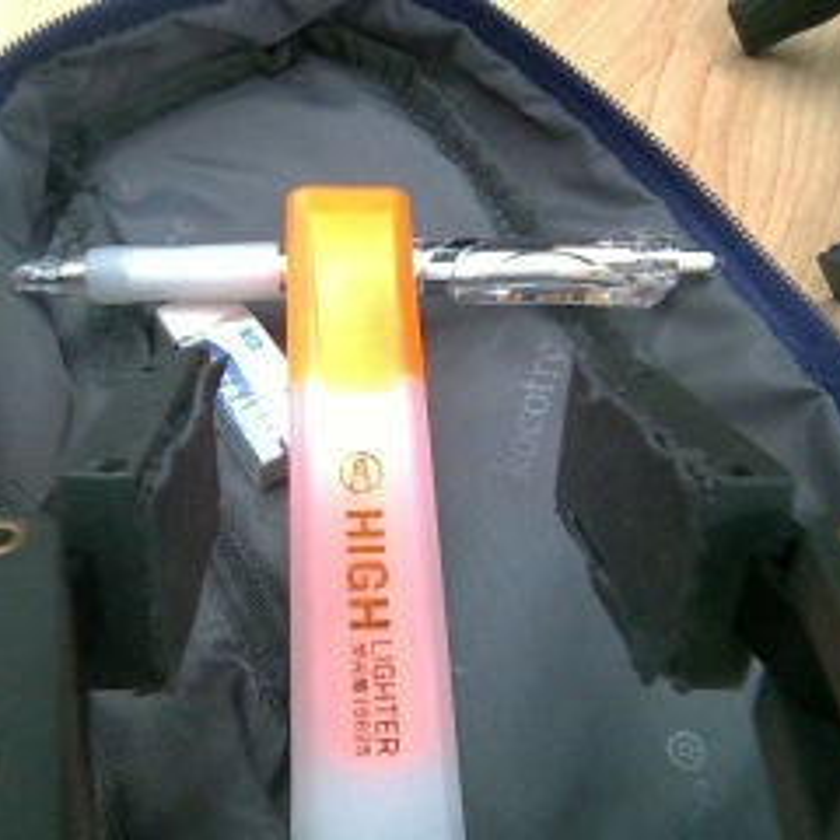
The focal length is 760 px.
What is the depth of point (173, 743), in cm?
12.1
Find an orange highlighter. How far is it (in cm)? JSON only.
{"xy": [376, 782], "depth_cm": 10.9}
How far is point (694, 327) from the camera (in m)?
0.165
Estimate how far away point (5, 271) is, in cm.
15.5
